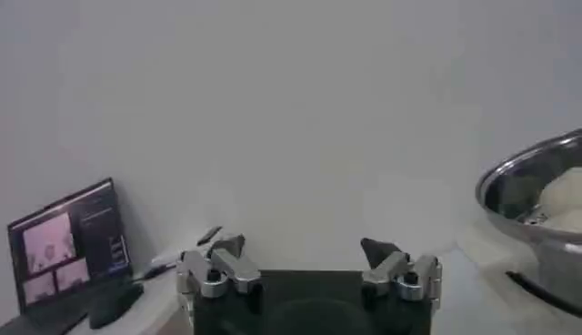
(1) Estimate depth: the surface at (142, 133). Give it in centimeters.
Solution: 75.4 cm or so.
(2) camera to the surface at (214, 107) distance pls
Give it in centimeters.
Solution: Close to 70.5 cm.
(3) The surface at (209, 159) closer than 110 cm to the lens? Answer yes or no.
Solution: yes
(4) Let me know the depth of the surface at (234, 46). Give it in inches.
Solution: The camera is 26.4 in from the surface at (234, 46).
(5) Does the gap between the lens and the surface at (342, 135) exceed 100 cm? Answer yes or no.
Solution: no
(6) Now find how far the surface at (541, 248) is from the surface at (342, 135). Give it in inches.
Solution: It comes to 17.4 in.
